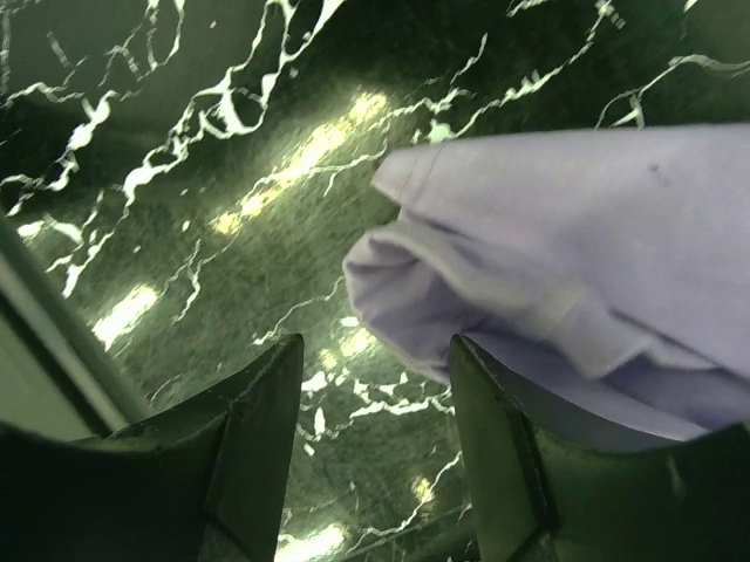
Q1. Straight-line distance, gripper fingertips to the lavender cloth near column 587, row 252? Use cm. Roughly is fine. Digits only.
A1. 7

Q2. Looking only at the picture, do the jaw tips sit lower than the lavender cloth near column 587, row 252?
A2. yes

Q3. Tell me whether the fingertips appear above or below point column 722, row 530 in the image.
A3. above

